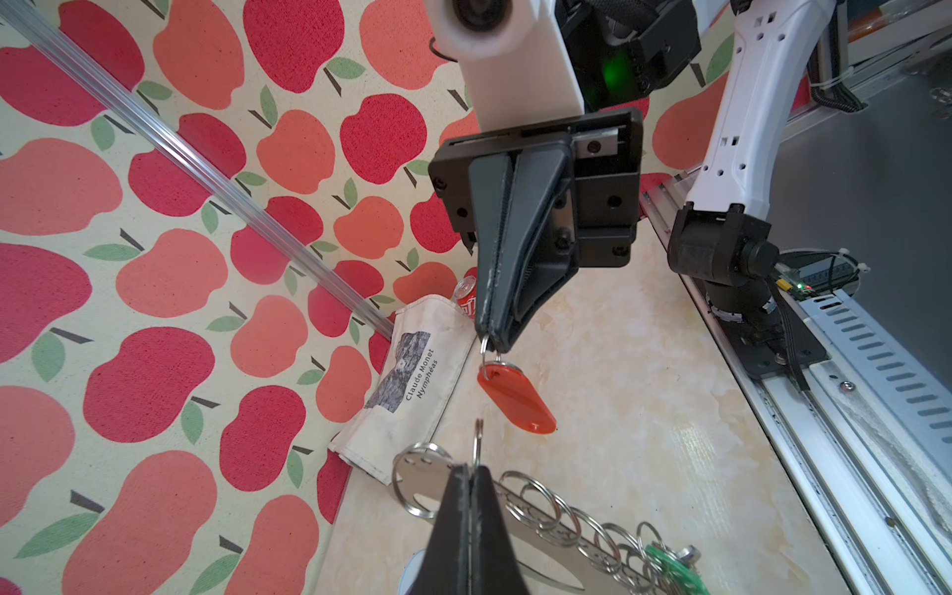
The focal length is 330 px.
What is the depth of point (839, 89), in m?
0.507
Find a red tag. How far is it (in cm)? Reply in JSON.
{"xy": [504, 381], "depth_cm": 12.6}
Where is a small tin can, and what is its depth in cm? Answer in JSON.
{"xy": [464, 294], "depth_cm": 64.2}
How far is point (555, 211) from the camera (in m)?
0.154
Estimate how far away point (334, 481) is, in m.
0.722
